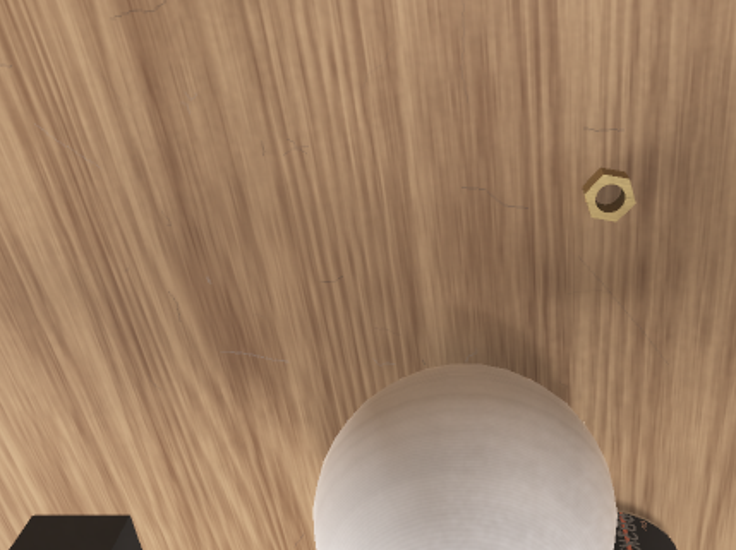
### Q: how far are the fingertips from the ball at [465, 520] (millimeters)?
Approx. 27 millimetres.

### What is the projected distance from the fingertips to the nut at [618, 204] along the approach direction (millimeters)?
Approx. 76 millimetres.

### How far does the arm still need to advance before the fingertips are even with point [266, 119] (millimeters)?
Approx. 81 millimetres.

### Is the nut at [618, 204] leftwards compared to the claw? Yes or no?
No.

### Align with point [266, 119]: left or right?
Left.

